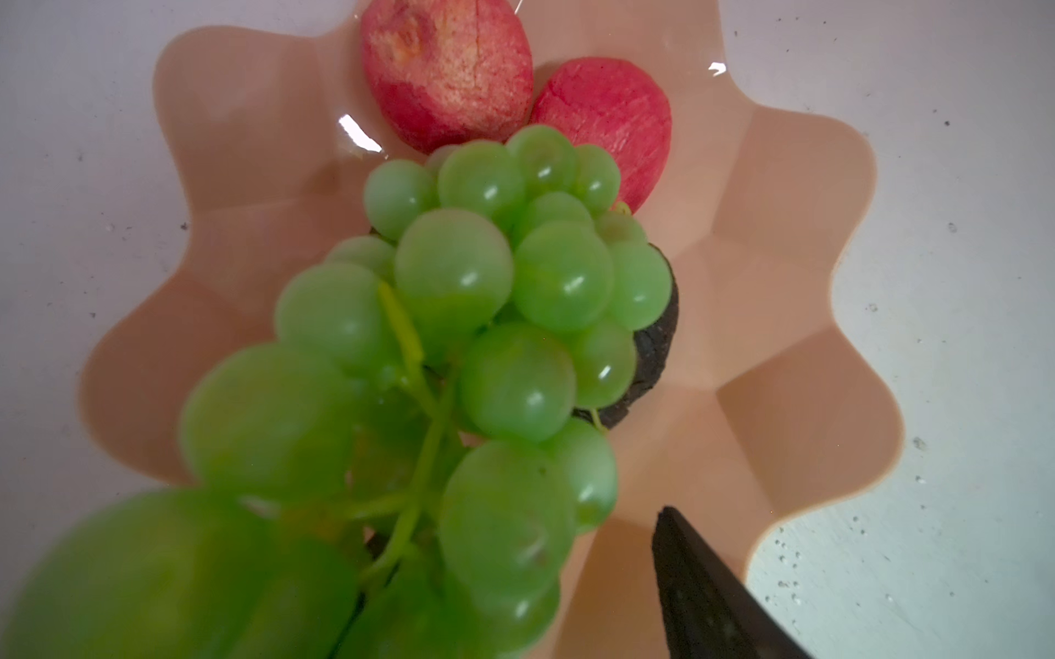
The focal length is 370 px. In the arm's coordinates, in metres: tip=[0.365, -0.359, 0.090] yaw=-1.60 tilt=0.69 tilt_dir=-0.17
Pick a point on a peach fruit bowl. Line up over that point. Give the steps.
Peach fruit bowl: at (764, 431)
Where the gripper would land: (505, 481)
Offset right in the picture ≈ 0.095 m
Offset up in the picture ≈ 0.022 m
Picture right, in the arm's axes = (cos(yaw), sin(yaw)) = (cos(-1.60), sin(-1.60)) = (-0.029, -1.000)
Picture up, in the arm's axes = (-sin(yaw), cos(yaw)) = (1.000, -0.029)
Move = offset right × picture right + offset up × picture up = 0.095 × (-0.029, -1.000) + 0.022 × (1.000, -0.029) = (0.019, -0.096) m
Goal = tip + move = (0.365, -0.359) + (0.019, -0.096) = (0.384, -0.455) m
Length of the move = √(0.019² + (-0.096)²) = 0.098 m
Lined up before the move (within 0.02 m)? 0.098 ≥ 0.02, so no
